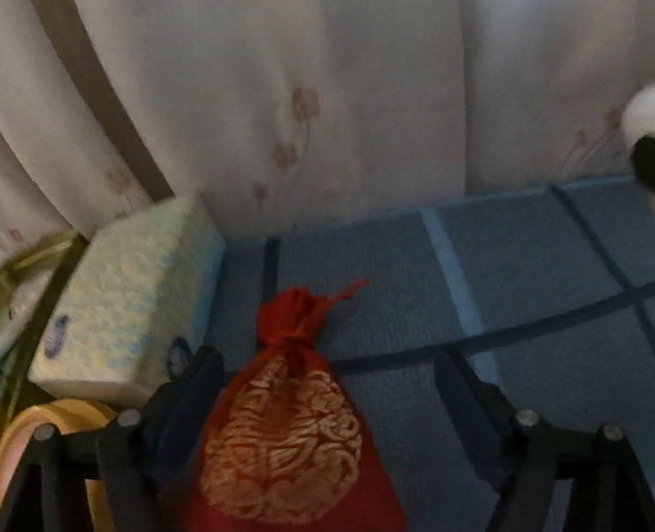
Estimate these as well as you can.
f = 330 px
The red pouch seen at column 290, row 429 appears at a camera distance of 9.9 centimeters.
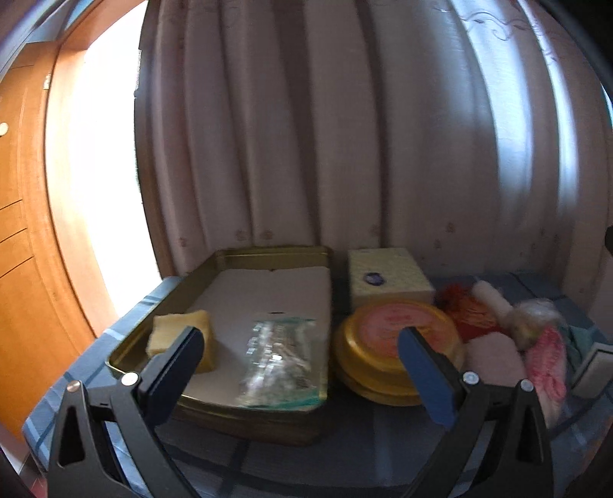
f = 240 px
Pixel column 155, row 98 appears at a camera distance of 31.7 centimeters.
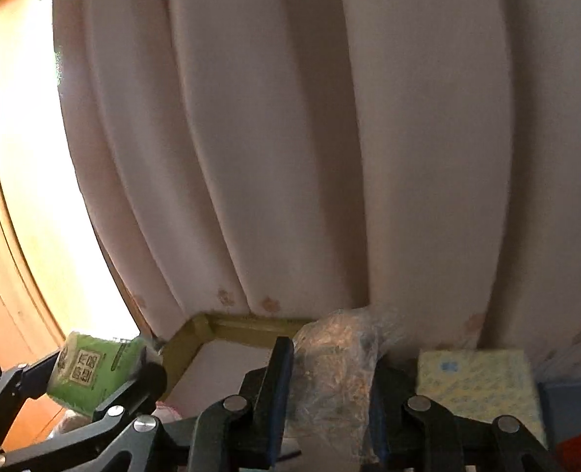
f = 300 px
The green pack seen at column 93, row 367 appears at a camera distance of 11.8 centimeters.
